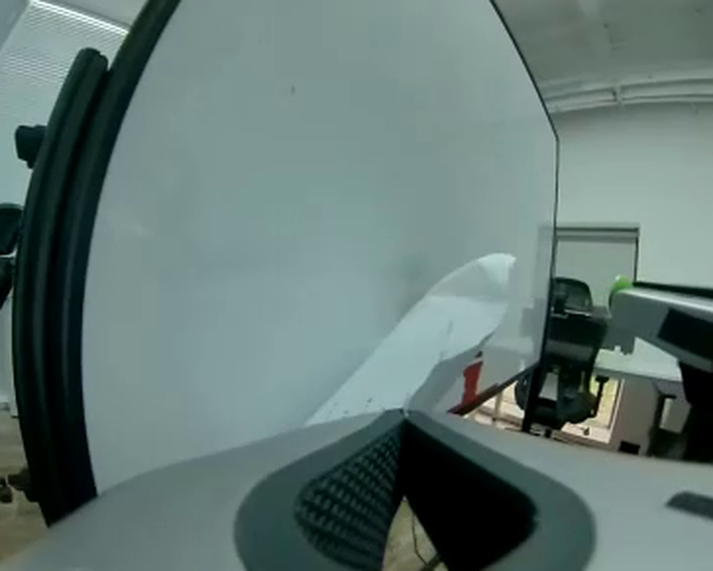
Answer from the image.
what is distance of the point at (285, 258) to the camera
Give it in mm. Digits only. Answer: 229
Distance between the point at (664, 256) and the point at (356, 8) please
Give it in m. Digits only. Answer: 2.665
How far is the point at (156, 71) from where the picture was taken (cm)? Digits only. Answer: 14.6
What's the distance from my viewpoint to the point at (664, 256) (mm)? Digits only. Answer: 1536
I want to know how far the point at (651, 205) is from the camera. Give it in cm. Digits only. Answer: 160.8
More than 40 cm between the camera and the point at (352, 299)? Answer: Nope
